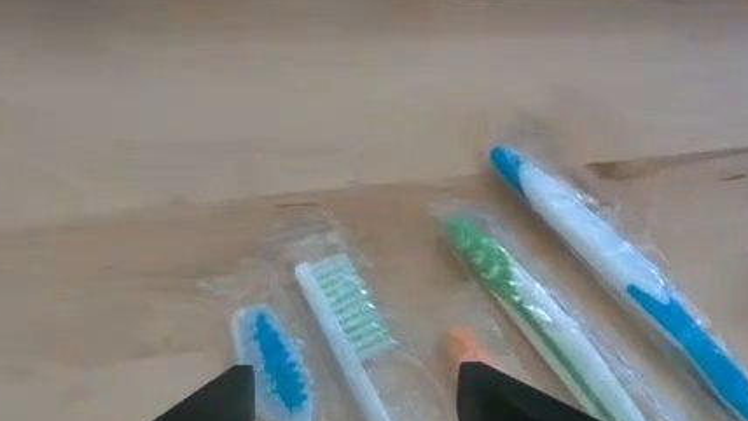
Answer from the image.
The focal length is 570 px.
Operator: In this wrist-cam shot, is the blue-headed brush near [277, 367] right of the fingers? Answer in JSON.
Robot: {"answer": false}
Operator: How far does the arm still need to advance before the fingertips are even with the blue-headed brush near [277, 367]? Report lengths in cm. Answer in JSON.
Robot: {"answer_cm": 3.5}
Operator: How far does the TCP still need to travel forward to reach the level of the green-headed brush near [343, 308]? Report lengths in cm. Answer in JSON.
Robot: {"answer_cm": 5.4}
